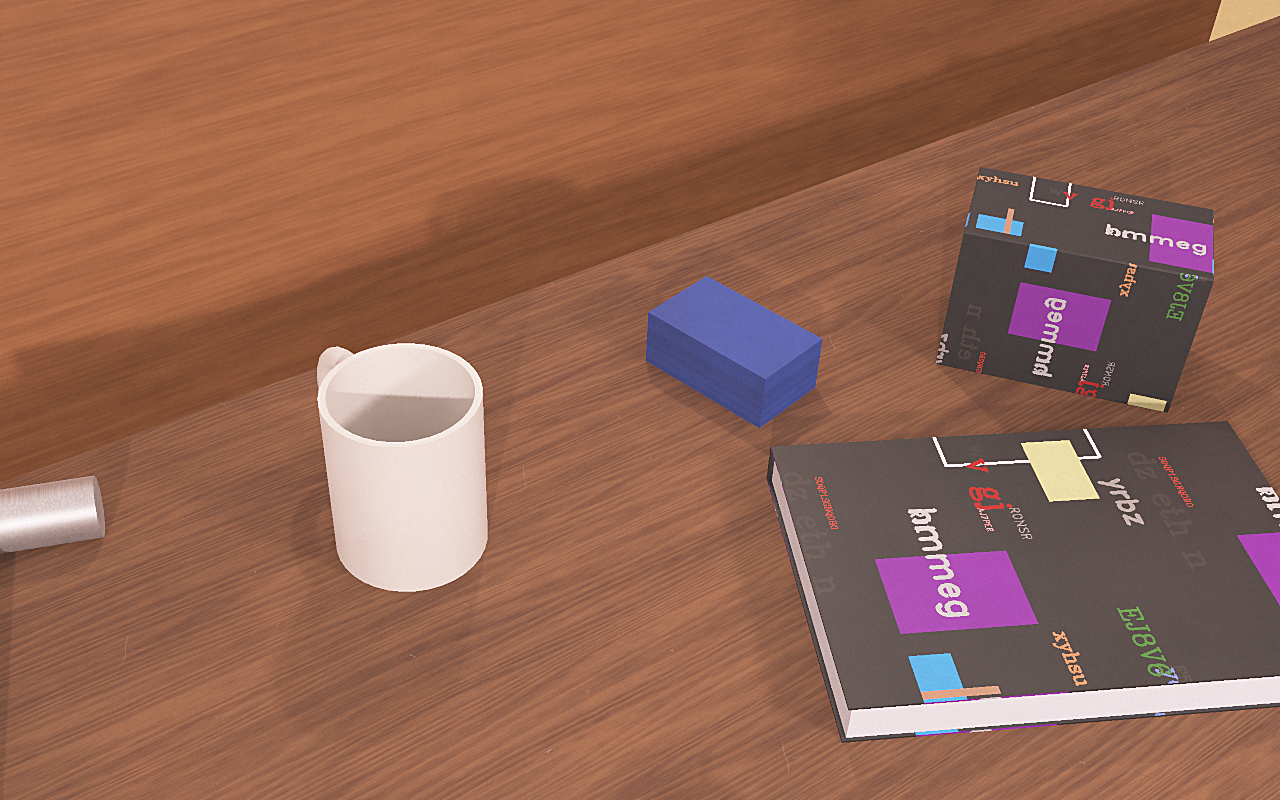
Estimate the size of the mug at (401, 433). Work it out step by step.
Physical size ~ 10.4 cm
Edges: (397, 344), (409, 590)
Size in pixels = sqrt((409 - 397)**2 + (590 - 344)**2) = 246 px
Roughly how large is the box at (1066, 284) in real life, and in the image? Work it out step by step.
Physical size ~ 11.7 cm
Edges: (957, 262), (1202, 313)
Size in pixels = sqrt((1202 - 957)**2 + (313 - 262)**2) = 250 px
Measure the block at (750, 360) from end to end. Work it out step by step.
Physical size ~ 8.5 cm
Edges: (657, 307), (806, 392)
Size in pixels = sqrt((806 - 657)**2 + (392 - 307)**2) = 172 px
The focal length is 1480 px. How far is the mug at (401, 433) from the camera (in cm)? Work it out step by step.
Depth = focal length * physical size / size in pixels = 1480 * 10.4 / 246 = 62.6 cm
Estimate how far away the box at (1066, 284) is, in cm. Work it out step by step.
Depth = focal length * physical size / size in pixels = 1480 * 11.7 / 250 = 69.3 cm
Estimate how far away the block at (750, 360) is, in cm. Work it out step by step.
Depth = focal length * physical size / size in pixels = 1480 * 8.5 / 172 = 73.1 cm
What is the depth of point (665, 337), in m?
0.735
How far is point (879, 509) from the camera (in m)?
0.646
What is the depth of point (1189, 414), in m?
0.739
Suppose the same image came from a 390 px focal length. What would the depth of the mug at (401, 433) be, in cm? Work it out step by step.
Depth = focal length * physical size / size in pixels = 390 * 10.4 / 246 = 16.5 cm
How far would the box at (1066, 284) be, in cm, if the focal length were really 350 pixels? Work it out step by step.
Depth = focal length * physical size / size in pixels = 350 * 11.7 / 250 = 16.4 cm
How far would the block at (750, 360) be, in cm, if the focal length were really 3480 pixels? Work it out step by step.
Depth = focal length * physical size / size in pixels = 3480 * 8.5 / 172 = 172.0 cm
